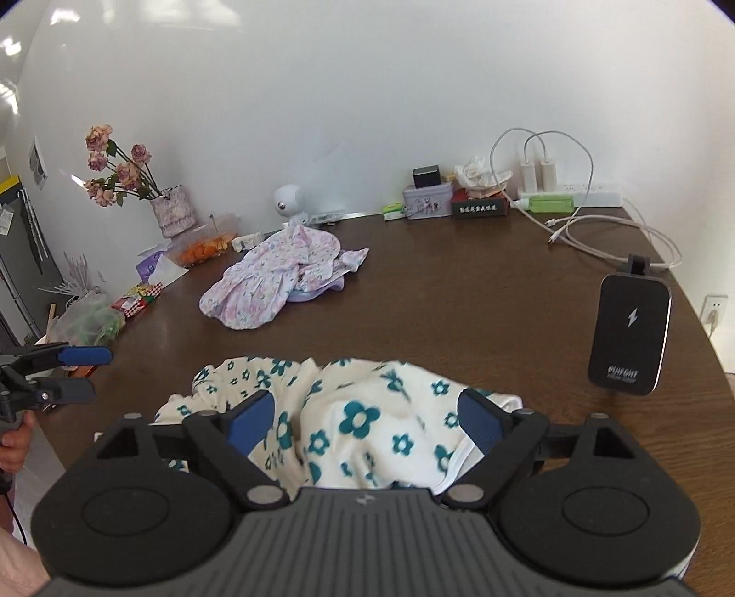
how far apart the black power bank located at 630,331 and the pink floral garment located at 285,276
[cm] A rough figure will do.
48 cm

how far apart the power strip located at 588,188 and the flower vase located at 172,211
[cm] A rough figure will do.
115 cm

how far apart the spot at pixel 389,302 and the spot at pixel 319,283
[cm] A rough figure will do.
13 cm

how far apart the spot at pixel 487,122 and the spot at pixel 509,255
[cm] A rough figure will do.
33 cm

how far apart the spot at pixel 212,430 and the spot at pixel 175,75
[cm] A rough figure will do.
117 cm

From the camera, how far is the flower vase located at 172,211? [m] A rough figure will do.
0.97 m

